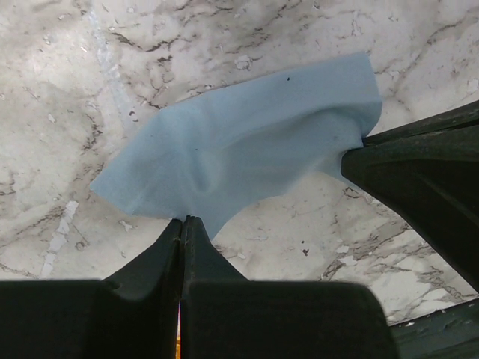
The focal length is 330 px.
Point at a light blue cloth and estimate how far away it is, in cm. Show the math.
Position in the image: (227, 147)
Endpoints: (114, 204), (378, 92)
Span in the image = √((378 - 114)² + (204 - 92)²) = 287 px
Real span ≈ 12.1 cm
Distance = focal length × real span / span in the image = 330 × 12.1 / 287 = 13.9 cm
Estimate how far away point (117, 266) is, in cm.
19.8
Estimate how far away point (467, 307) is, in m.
0.245
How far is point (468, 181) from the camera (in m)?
0.087
